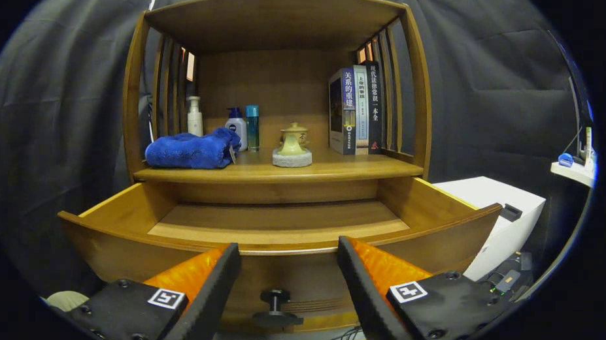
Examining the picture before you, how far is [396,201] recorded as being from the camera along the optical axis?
1.315 feet

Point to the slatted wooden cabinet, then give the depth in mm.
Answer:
(280, 77), 584 mm

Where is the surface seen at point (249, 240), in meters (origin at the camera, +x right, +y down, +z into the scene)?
(-0.086, 0.134, 0.327)

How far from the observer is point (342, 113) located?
0.477m

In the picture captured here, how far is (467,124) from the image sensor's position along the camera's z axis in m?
0.869

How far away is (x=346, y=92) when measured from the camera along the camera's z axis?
0.451 m

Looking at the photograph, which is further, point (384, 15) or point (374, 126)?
point (374, 126)

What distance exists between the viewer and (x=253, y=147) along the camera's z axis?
566 mm

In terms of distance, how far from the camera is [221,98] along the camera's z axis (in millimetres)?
584

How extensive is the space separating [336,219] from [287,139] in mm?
200

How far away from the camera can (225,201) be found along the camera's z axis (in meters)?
0.457

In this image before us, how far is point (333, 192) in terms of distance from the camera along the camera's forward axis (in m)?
0.471

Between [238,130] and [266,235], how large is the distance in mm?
336

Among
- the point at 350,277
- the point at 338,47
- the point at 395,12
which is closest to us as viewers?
the point at 350,277

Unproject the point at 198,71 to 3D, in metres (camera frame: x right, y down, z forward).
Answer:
(-0.323, -0.353, 0.544)

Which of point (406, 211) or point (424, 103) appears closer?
point (424, 103)

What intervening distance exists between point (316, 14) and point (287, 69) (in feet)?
0.865

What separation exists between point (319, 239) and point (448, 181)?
1015 millimetres
